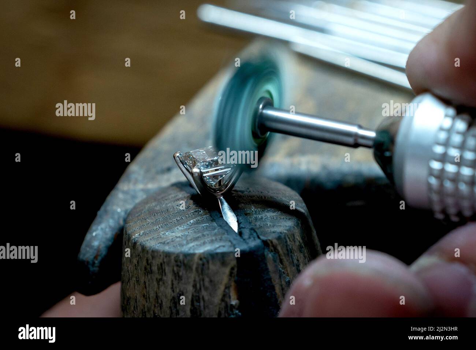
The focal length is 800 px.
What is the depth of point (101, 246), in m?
0.13
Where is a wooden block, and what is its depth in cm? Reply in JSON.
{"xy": [214, 251], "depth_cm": 10.7}
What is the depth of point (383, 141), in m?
0.11
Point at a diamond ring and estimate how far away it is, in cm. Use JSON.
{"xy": [211, 177], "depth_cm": 11.9}
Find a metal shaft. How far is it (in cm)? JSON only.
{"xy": [312, 127], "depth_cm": 11.6}
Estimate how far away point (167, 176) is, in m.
0.15
